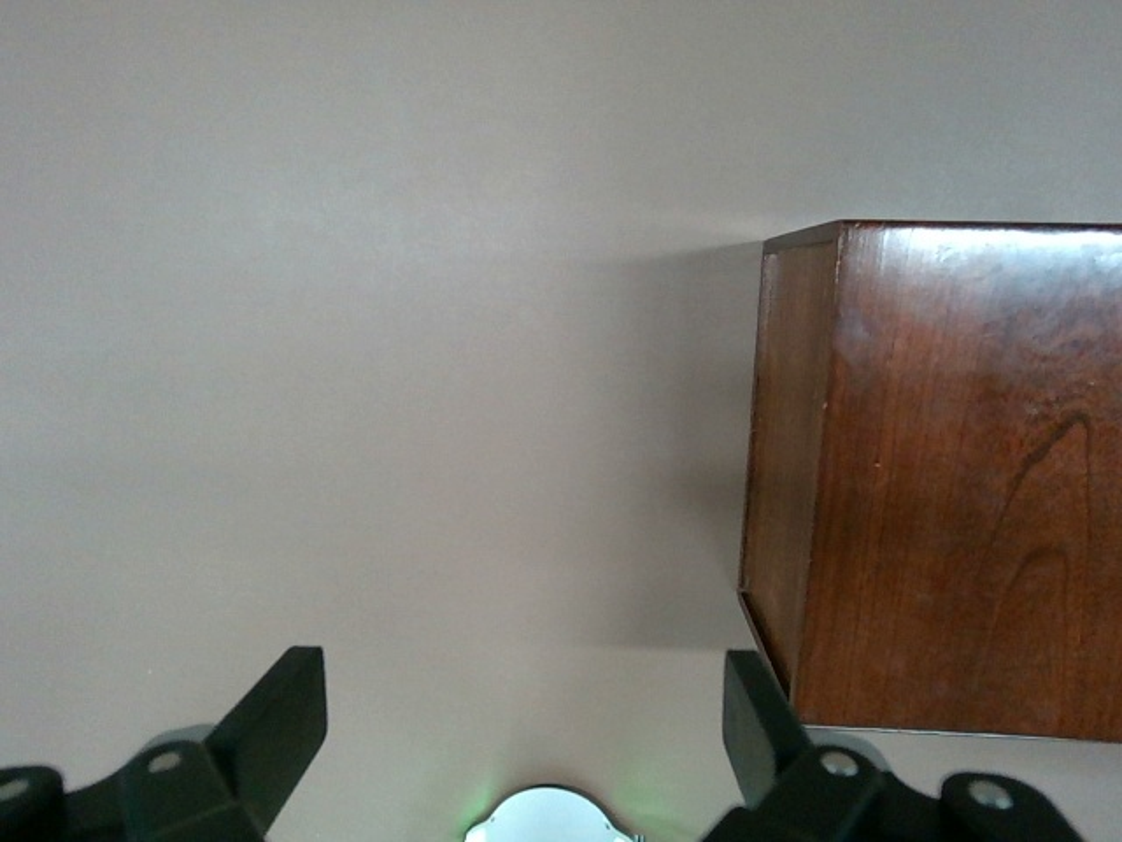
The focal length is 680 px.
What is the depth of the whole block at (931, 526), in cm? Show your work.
Real size ≈ 34.1 cm
Opposite edges: (931, 223), (931, 728)
Apparent size = 728 − 223 = 505 px
Distance = focal length × real size ÷ apparent size = 680 × 34.1 ÷ 505 = 45.9 cm
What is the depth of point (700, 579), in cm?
68.4
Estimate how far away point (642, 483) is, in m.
0.667
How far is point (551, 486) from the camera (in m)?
0.673
